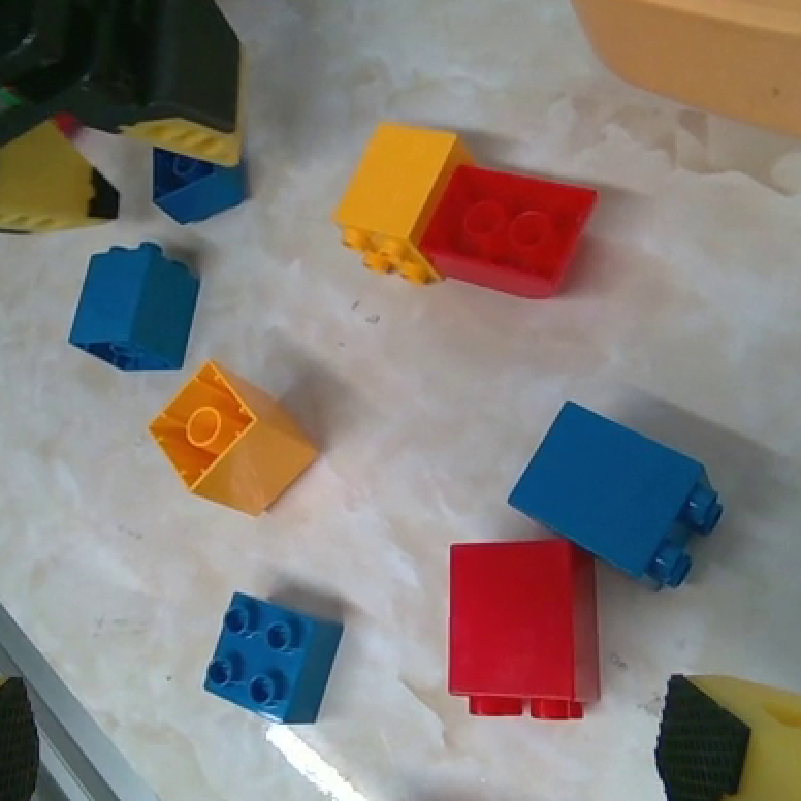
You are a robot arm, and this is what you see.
Input: Given that the red brick located at x=521, y=626 won't move, must the small blue brick located at x=273, y=657 go left or right to reach it?
Output: right
Input: To move the small blue brick located at x=273, y=657 onto the spot where the orange brick located at x=232, y=438 is, which way and how far in camera left/right, up/down and forward/back? No need to be exact.
Output: left 0.01 meters, up 0.07 meters, forward 0.01 meters
Input: On the screen, to get to the orange brick located at x=232, y=438, which vertical direction does the red brick located at x=521, y=626 need to take?
Output: up
Input: Quick check: is the small blue brick located at x=273, y=657 too wide for fingers that open to 0.02 meters?
Output: yes
